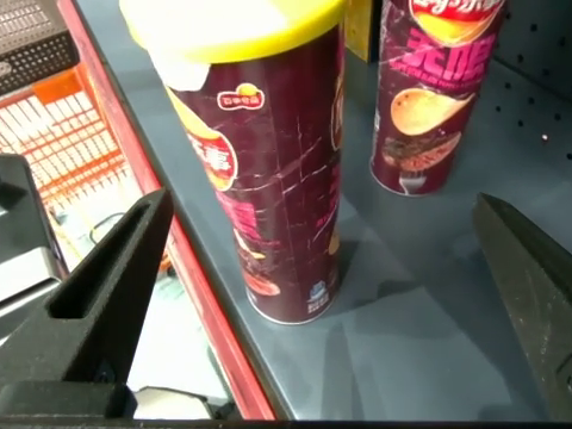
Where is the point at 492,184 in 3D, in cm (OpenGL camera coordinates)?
(18.3, 2.7, -33.9)

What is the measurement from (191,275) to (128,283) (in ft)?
0.79

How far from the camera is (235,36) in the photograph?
109 mm

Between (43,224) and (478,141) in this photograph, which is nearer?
(478,141)

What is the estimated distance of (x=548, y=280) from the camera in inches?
3.21

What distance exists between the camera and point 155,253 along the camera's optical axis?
10.3cm

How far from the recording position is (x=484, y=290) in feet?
0.93

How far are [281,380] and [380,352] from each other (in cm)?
6.9

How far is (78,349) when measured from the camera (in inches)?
2.70

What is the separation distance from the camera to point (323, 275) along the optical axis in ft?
0.78

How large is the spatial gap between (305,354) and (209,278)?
103mm

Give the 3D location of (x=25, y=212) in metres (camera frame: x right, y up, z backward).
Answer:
(-0.356, 0.003, -0.539)

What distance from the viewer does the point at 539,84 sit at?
32.8 centimetres

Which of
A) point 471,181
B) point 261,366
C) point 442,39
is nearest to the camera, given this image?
point 442,39

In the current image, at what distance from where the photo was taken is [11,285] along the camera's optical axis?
466 mm

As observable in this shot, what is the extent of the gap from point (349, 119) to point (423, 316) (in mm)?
215

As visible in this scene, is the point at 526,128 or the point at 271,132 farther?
the point at 526,128
